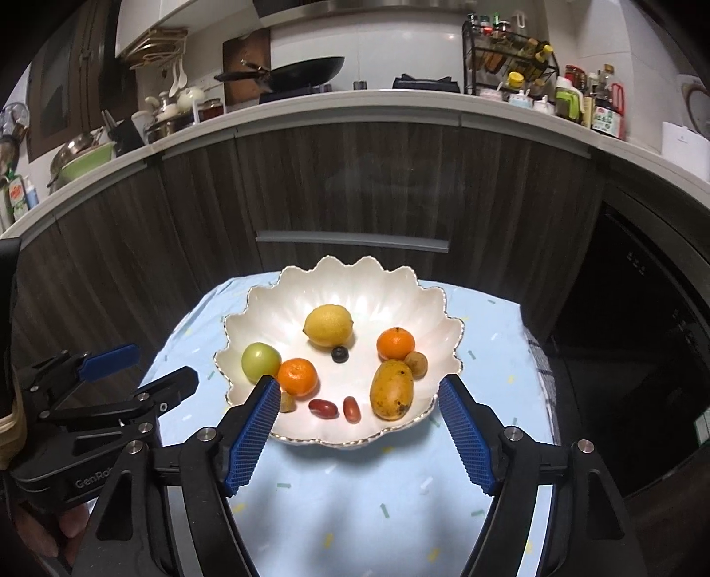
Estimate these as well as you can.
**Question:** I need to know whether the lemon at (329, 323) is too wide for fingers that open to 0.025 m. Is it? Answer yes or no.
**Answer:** yes

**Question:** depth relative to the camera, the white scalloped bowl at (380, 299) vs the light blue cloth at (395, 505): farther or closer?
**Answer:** farther

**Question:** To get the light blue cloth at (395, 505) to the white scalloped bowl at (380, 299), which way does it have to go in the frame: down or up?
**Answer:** up

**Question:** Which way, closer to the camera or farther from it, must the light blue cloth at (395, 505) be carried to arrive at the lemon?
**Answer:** farther

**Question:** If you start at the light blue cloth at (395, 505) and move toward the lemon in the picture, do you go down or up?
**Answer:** up

